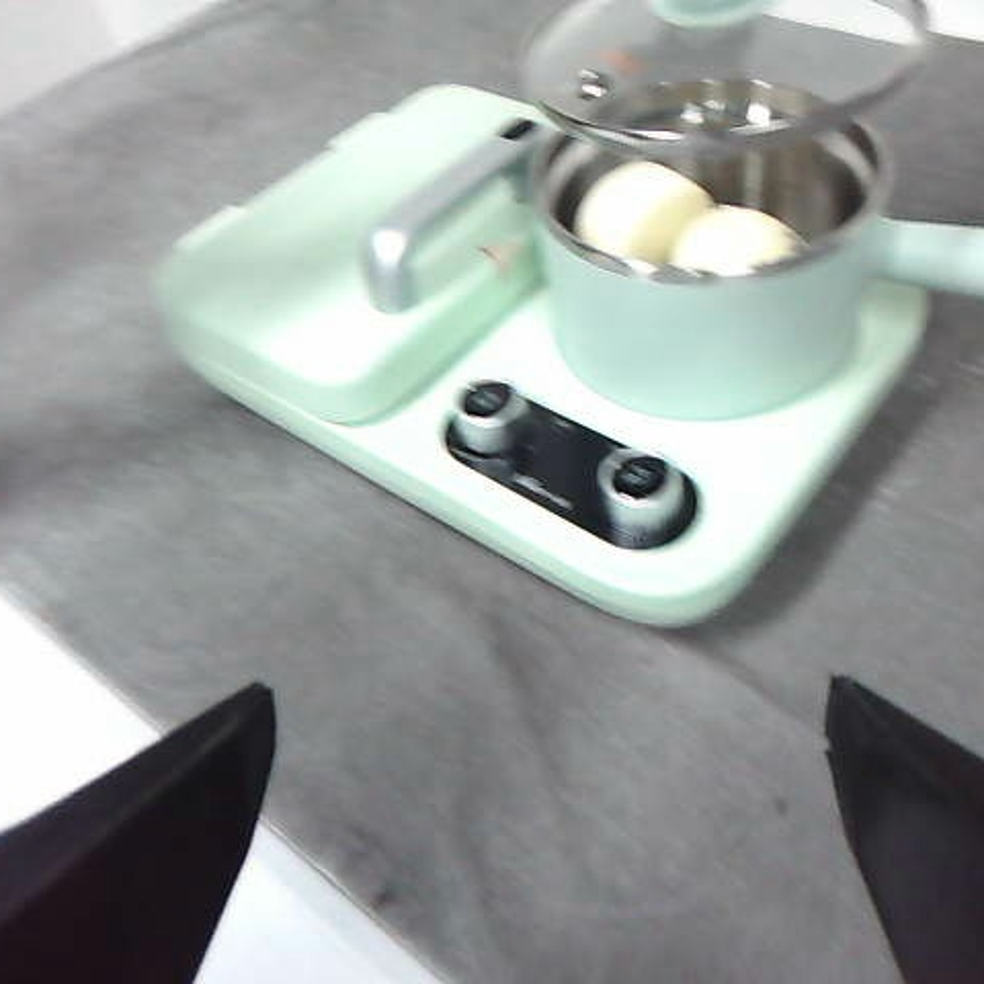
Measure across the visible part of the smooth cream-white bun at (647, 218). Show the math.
Real span ≈ 4.6 cm
Opposite edges: (598, 178), (675, 240)
Span in pixels = √((675 − 598)² + (240 − 178)²) = 99 px
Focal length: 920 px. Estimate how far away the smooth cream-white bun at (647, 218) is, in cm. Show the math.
Distance = focal length × real span ÷ span in pixels = 920 × 4.6 ÷ 99 = 42.7 cm
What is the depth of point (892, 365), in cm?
45.0
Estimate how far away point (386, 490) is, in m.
0.498
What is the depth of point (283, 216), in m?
0.524
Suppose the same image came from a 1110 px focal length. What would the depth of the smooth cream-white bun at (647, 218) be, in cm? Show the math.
Distance = focal length × real span ÷ span in pixels = 1110 × 4.6 ÷ 99 = 51.6 cm
